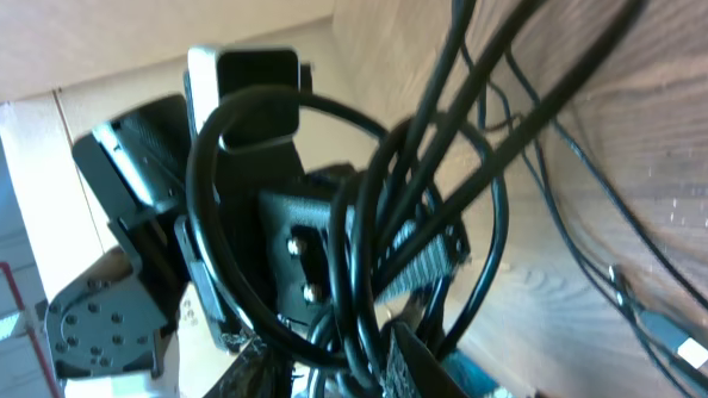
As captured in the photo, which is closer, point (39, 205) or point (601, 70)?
point (601, 70)

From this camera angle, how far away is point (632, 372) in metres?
0.340

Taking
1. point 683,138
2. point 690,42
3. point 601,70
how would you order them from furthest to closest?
point 601,70, point 683,138, point 690,42

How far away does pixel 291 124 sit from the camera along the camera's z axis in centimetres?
18.1

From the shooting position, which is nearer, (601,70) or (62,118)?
(601,70)

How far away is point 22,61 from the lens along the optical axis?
0.634m

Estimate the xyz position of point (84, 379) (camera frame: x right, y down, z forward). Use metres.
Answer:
(-0.159, 0.106, 0.222)

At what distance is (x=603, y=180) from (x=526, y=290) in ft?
0.709

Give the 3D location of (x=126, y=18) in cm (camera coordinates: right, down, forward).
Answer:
(-37.1, -29.5, 61.9)

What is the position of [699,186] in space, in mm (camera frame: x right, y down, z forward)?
(199, -7, 226)

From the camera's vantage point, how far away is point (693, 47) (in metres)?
0.203

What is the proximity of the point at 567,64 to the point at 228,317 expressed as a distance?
28.4cm

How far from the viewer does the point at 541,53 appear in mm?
304

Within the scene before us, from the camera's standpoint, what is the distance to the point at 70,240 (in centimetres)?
83.4

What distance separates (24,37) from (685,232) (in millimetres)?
834

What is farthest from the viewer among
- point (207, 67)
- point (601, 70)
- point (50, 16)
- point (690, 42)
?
point (50, 16)

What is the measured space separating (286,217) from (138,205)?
116mm

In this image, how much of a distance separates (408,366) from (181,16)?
75.6 centimetres

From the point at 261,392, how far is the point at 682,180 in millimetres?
275

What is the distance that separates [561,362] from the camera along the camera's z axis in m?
0.448

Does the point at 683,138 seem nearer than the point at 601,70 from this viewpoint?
Yes

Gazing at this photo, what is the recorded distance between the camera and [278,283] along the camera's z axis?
0.549 feet

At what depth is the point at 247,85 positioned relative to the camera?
16.2 centimetres
